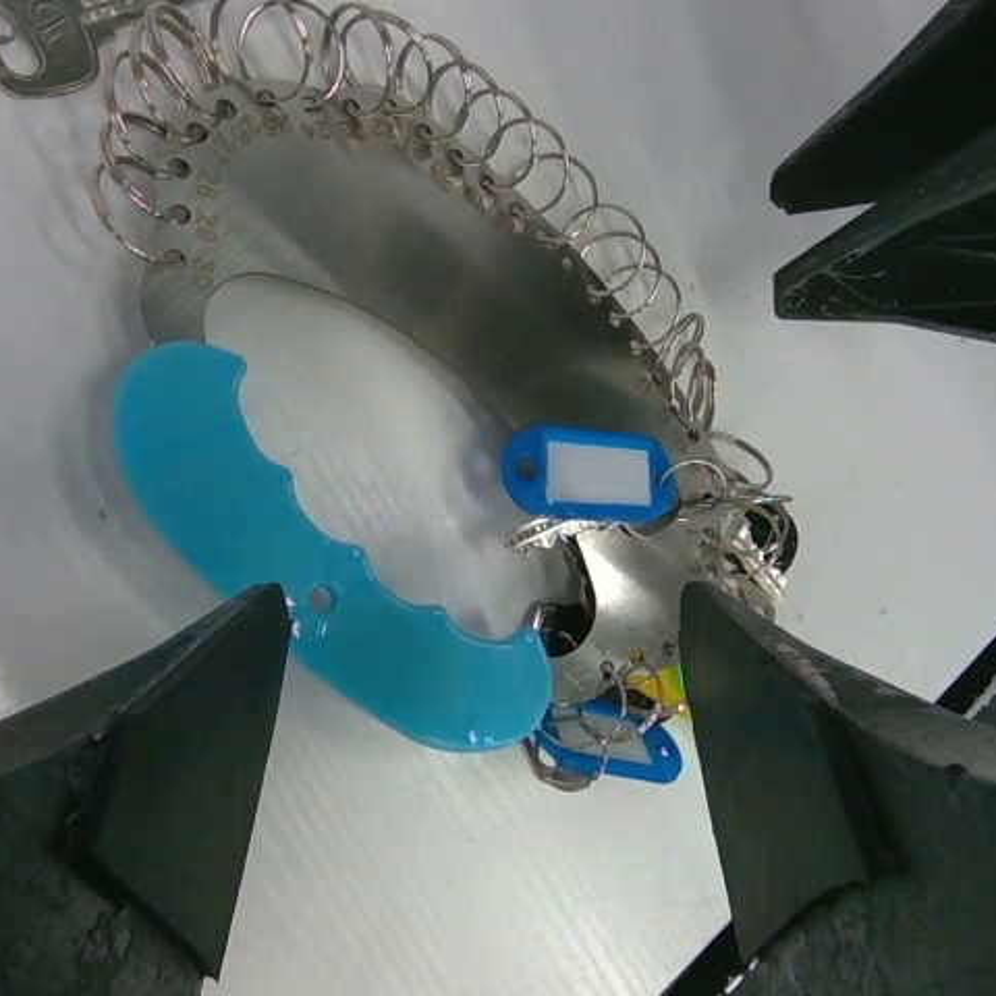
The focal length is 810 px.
Compared with the blue tag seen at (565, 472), is the blue handle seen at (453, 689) down or up in the picture?
down
With the blue tag held fixed, is a leftward move what the gripper needs to line up with it? Return a boolean.
false
Hey, if I nudge the gripper 6 cm forward, are the fingertips going to end up past the blue tag? Return a boolean.
true
